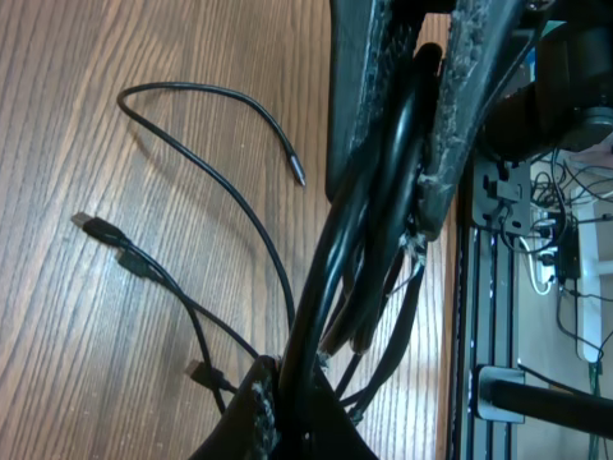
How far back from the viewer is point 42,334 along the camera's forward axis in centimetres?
29.4

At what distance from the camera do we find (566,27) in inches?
12.16

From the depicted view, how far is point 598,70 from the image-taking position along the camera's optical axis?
29.2cm

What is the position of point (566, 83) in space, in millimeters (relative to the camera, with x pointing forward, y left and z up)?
(310, -192, 108)

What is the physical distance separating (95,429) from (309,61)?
36.5 cm

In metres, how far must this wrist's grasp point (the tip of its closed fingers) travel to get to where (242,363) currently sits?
0.256

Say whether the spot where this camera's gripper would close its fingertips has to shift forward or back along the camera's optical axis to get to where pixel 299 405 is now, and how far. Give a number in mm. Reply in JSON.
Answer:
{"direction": "back", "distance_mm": 21}

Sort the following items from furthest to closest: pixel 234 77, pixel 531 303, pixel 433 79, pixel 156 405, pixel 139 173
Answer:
pixel 531 303
pixel 234 77
pixel 139 173
pixel 156 405
pixel 433 79

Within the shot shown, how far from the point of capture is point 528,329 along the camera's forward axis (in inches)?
58.89

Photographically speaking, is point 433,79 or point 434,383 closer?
point 433,79

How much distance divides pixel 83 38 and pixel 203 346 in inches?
10.89

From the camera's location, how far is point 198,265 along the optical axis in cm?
33.8

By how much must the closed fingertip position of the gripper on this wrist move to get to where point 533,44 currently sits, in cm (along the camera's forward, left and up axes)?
(0.9, -6.0, 8.0)

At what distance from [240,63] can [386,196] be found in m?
0.350

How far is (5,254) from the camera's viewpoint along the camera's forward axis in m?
0.296

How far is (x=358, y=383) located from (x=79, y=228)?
262 mm

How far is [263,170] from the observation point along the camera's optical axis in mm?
371

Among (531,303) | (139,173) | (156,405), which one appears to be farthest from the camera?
(531,303)

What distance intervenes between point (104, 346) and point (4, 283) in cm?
8.5

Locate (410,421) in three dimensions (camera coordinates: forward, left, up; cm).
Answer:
(37.0, -9.2, -17.0)

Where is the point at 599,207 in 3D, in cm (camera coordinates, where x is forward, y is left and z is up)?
(153.4, -106.8, 8.1)

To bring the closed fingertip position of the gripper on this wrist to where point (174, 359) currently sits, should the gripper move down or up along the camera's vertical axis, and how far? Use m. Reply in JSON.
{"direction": "down", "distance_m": 0.067}

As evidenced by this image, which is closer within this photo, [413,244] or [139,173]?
[413,244]

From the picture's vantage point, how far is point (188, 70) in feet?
1.204

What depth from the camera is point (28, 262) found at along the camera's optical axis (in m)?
0.300

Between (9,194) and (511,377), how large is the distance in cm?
44.7

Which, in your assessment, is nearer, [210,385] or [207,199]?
[210,385]
